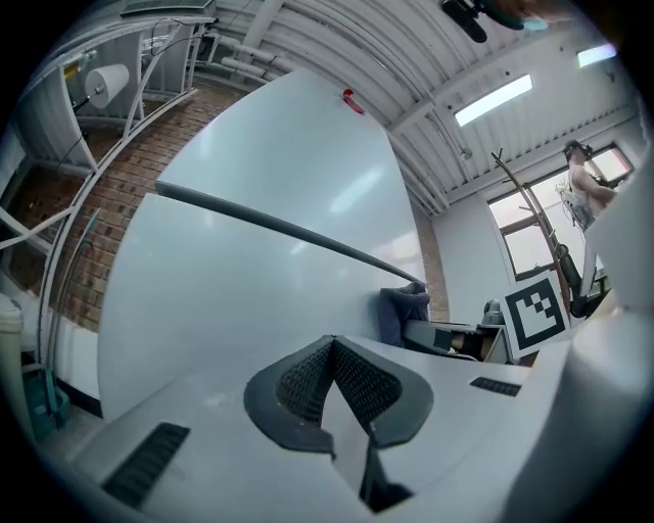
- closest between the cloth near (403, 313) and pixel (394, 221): cloth near (403, 313)
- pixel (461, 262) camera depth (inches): 89.5
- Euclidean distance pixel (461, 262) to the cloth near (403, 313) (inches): 119.6
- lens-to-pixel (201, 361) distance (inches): 3.2
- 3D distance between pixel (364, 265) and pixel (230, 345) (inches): 7.0
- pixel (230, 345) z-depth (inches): 3.8
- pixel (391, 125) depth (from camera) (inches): 61.0
